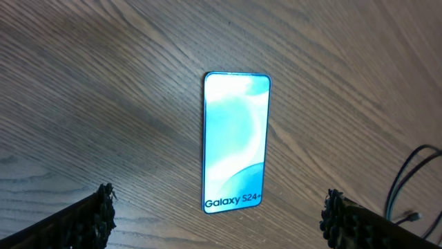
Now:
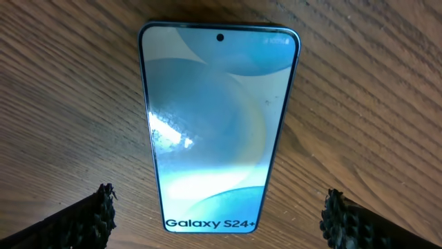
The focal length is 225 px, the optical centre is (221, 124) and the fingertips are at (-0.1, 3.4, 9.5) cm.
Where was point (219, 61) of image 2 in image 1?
[239, 89]
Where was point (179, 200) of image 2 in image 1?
[214, 181]
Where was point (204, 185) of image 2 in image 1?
[230, 166]
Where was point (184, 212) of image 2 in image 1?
[217, 192]
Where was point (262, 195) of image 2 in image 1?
[263, 170]
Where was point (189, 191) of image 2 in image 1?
[222, 172]
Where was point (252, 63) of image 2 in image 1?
[253, 90]
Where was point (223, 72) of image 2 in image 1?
[241, 94]
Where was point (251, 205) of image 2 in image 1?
[258, 179]
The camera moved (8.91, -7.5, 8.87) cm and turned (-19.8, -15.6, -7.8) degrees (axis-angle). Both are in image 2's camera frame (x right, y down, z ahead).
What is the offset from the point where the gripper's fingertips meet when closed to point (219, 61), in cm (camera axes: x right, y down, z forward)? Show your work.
In image 1: (239, 89)
Lens distortion: small
Without the rotation = (239, 89) rotated by (19.8, 15.6, 7.8) degrees = (323, 3)
Shift in x = 323 - 219 = 104 px
Pixels from centre = 323 - 221 = 102 px
Depth = (focal length * move right - pixels from centre * move ahead) / shift = (225 * 8.91 - 102 * 8.87) / 104 = (2004.75 - 904.74) / 104 = 1100.01 / 104 = 10.6 cm
Right of the camera = (x - centre x) * depth / focal length = (219 - 221) * 10.6 / 225 = -0.1 cm
Down from the camera = (y - centre y) * depth / focal length = (61 - 124) * 10.6 / 225 = -3.0 cm
From the fingertips = (right, down, depth) - fingertips = (-0.1, -3.0, 10.6) - (-0.1, 3.4, 9.5) = (0.0, -6.4, 1.1) cm
Between the fingers? no
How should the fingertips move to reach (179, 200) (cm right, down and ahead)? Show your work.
In image 1: (214, 181)
Lens distortion: small
Without the rotation = (214, 181) rotated by (19.8, 15.6, 7.8) degrees = (274, 105)
Shift in x = 274 - 179 = 95 px
Pixels from centre = 274 - 221 = 53 px
Depth = (focal length * move right - pixels from centre * move ahead) / shift = (225 * 8.91 - 53 * 8.87) / 95 = (2004.75 - 470.11) / 95 = 1534.64 / 95 = 16.2 cm
Right of the camera = (x - centre x) * depth / focal length = (179 - 221) * 16.2 / 225 = -3.0 cm
Down from the camera = (y - centre y) * depth / focal length = (200 - 124) * 16.2 / 225 = 5.5 cm
From the fingertips = (right, down, depth) - fingertips = (-3.0, 5.5, 16.2) - (-0.1, 3.4, 9.5) = (-2.9, 2.1, 6.7) cm
Between the fingers? no
